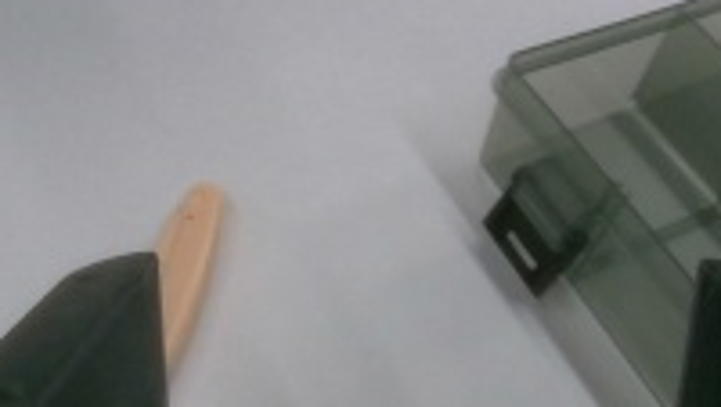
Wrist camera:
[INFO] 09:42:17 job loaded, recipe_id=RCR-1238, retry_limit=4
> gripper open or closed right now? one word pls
Open
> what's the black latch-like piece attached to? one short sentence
The black latch-like piece is on the side of the see-through greenish box.
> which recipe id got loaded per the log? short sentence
The loaded recipe id is RCR-1238.
> Between the spot at x=340, y=48 and the spot at x=697, y=23, which is nearer the lens? Use a full sentence.
Between the spot at x=340, y=48 and the spot at x=697, y=23, the nearer to the camera turns out to be the spot at x=697, y=23.
> Depth to the stick at x=189, y=250, please. Use a full sentence.
The camera sees the stick at x=189, y=250 at a depth of 8.1 inches.
> Which is farther away in this picture, the spot at x=380, y=5 or the spot at x=196, y=286? Use a full sentence.
When the spot at x=380, y=5 and the spot at x=196, y=286 are compared by camera distance, the farther is the spot at x=380, y=5.
> Camera distance of the spot at x=419, y=383? Use a full sentence.
The depth of the spot at x=419, y=383 is 7.7 inches.
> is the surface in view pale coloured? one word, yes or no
Yes
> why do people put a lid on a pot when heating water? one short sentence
A lid keeps heat in so the water boils faster.
